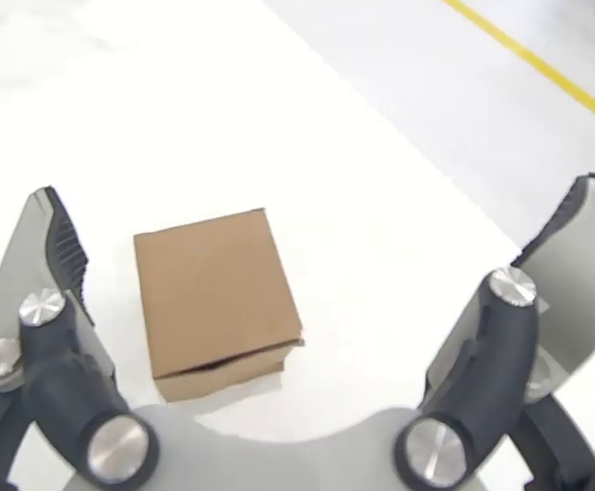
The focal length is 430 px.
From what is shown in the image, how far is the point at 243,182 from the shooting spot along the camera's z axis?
366mm

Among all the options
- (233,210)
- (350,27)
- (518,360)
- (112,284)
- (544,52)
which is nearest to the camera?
(518,360)

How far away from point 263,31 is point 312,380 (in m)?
0.37

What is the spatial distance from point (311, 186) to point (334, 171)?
0.095ft

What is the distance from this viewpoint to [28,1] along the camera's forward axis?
0.41m

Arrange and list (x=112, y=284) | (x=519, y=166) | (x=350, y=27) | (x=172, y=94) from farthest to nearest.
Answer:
1. (x=350, y=27)
2. (x=519, y=166)
3. (x=172, y=94)
4. (x=112, y=284)

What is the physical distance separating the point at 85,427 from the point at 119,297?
0.26m

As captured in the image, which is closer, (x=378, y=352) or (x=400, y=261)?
(x=378, y=352)

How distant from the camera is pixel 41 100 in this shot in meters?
0.36

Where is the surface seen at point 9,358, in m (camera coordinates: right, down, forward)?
(-0.055, 0.022, 0.083)

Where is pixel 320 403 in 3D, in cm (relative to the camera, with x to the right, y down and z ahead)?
(1.3, 10.4, 30.5)

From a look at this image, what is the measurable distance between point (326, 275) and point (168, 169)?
160mm

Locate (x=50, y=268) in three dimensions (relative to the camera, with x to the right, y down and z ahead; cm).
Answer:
(-5.5, 0.5, 9.4)

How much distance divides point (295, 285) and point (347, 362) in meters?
0.07

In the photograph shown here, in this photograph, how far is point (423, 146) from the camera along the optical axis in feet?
4.21

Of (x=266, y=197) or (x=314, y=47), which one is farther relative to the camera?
(x=314, y=47)

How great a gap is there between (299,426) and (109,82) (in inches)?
13.40

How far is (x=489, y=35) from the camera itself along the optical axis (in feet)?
5.51

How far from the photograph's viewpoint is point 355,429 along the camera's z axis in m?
0.07

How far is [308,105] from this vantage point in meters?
0.42

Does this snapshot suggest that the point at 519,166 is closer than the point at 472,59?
Yes

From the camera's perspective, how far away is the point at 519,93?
4.963 ft

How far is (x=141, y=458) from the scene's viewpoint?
6.0 cm
